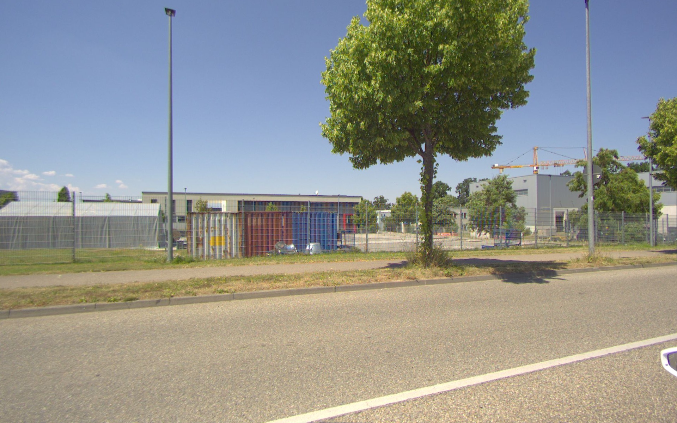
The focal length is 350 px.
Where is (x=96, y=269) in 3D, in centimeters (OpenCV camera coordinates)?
(-637, 138, 903)

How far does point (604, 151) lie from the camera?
33.6 metres

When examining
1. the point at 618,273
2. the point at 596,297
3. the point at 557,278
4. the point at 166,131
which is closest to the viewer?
the point at 596,297

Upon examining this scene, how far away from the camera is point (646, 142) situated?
16.1m

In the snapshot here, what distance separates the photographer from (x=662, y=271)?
9.26 meters

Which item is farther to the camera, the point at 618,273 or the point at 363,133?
the point at 618,273

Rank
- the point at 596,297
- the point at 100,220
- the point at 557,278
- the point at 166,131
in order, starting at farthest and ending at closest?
the point at 100,220, the point at 166,131, the point at 557,278, the point at 596,297

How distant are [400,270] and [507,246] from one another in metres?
10.9

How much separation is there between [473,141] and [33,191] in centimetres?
1273

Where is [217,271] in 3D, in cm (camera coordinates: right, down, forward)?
(-309, 139, 868)

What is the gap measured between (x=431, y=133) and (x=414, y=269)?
356cm

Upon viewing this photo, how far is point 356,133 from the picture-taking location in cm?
819

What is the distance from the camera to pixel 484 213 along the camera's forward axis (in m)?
45.6

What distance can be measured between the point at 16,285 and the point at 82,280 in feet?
3.40

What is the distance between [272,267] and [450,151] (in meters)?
5.93

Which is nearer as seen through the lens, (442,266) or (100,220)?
(442,266)

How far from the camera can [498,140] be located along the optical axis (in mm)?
9826

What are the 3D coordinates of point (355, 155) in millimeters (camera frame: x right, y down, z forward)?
(382, -1445, 8868)

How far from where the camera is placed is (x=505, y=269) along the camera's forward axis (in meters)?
8.65

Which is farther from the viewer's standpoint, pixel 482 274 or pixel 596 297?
pixel 482 274

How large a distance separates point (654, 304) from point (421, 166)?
5.11m

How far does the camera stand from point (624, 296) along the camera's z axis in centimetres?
643

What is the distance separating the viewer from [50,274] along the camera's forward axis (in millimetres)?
8150
